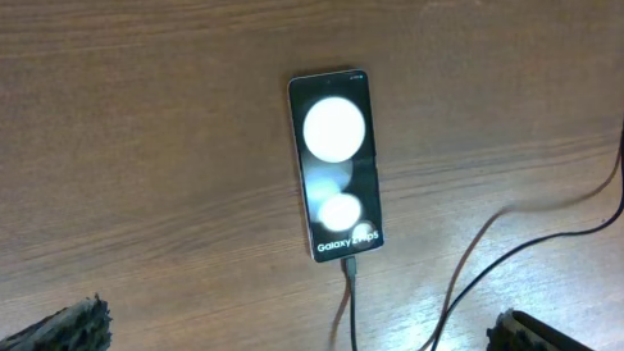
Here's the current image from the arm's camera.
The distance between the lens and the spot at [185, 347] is 36.1 centimeters.
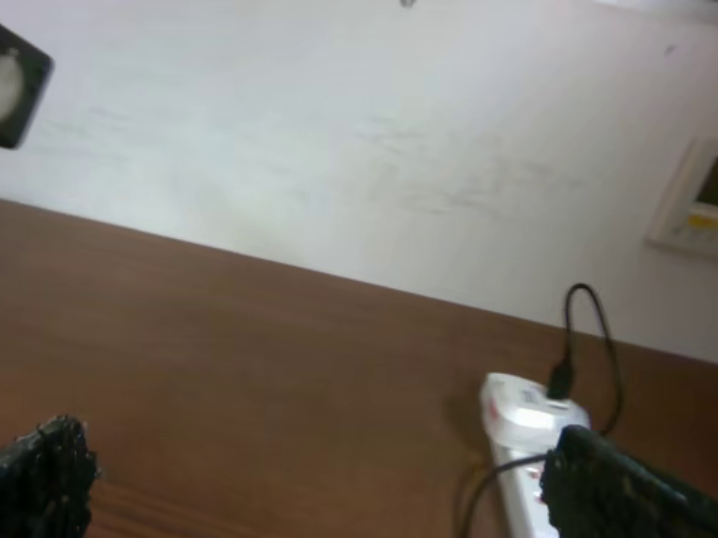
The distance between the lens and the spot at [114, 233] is 61.1 centimeters.
